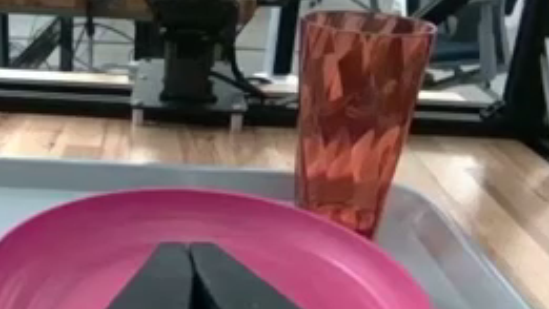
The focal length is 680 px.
### If I'm looking through this camera, how far away is the cup seen at column 360, row 110? (Unit: inches) Return JSON.
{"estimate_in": 19.0}

### Which is farther from the spot the photo was taken from, the point at column 9, row 160 or the point at column 495, row 118? Return JSON.
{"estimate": "point at column 495, row 118"}

### Quick one: the plate seen at column 85, row 280 or the point at column 70, row 51, which is farther out from the camera? Return JSON.
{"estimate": "point at column 70, row 51"}

### Report the point-to-point distance between the point at column 171, row 217 and the plate seen at column 85, row 280. (Unit: inches) Return JSON.
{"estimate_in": 3.6}

### what is distance of the point at column 385, row 146 to the camera
(Unit: inches) Return JSON.
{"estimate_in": 19.6}

### Please tell me the depth of the point at column 371, row 265 as seen from the camera. (Unit: inches) Return JSON.
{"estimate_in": 17.4}

### Which one is deeper in the image, the point at column 47, row 291 or the point at column 171, row 217? Return JSON.
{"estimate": "point at column 171, row 217"}

### I want to know how far the cup seen at column 360, row 110 is from the point at column 47, row 291. (Unit: inches) Return JSON.
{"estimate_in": 9.4}

